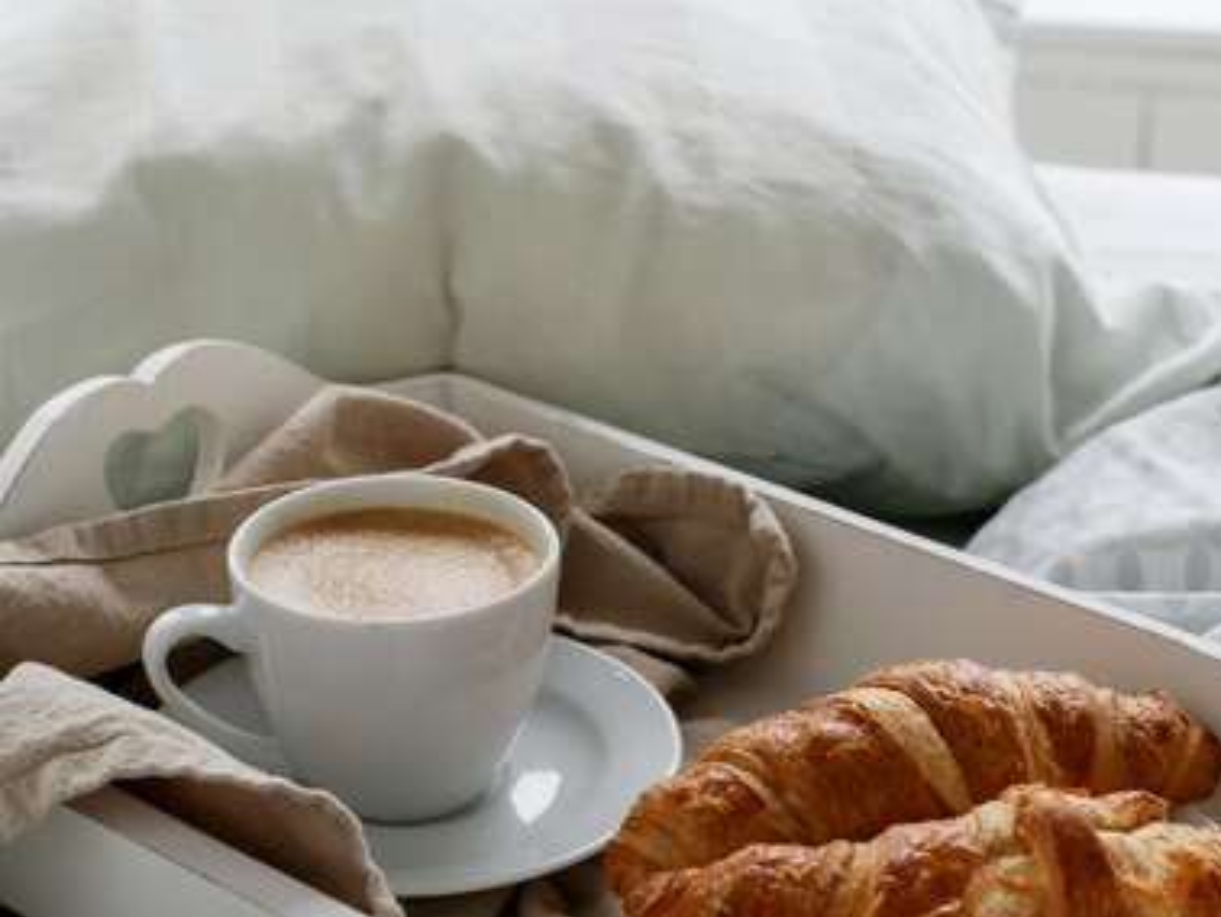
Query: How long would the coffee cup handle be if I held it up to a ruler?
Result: approximately 2.0 inches
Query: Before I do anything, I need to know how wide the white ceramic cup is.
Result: approximately 3.6 inches
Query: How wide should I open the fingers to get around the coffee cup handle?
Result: approximately 1.1 inches
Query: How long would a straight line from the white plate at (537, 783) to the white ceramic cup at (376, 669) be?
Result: approximately 3.1 inches
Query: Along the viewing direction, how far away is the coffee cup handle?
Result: approximately 42.3 inches
